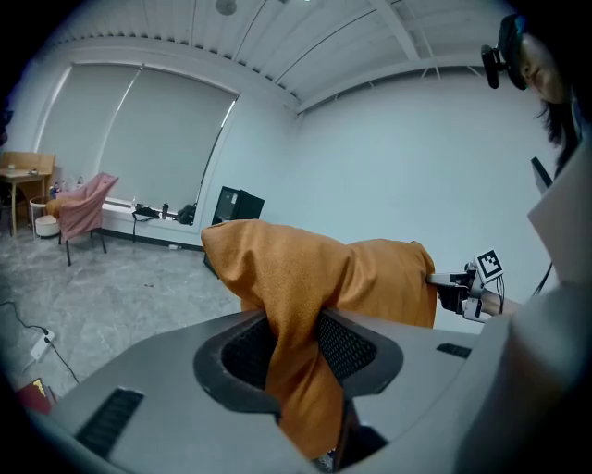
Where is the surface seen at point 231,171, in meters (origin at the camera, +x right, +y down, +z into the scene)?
(-0.936, -0.963, 1.814)

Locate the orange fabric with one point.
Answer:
(296,371)

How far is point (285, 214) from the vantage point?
184.9 centimetres

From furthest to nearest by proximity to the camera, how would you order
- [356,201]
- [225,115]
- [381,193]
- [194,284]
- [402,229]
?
1. [225,115]
2. [194,284]
3. [356,201]
4. [381,193]
5. [402,229]

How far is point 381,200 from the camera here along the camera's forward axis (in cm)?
92.5

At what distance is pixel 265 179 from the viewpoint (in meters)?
2.108

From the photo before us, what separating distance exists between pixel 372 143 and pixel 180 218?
2476 mm

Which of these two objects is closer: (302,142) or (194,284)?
(194,284)

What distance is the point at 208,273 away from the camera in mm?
1530

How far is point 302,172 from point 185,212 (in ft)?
5.716

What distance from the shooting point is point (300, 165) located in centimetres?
177.6

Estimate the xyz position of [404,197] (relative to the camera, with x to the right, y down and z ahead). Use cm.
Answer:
(73.9, -27.6, 79.7)

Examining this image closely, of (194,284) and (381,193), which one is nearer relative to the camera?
(381,193)

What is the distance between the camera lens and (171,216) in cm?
164.6

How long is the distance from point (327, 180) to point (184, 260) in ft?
6.573

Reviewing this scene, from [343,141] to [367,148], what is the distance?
13.47 inches

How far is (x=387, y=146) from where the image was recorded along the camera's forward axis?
905 millimetres

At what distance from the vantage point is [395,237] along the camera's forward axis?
0.819m
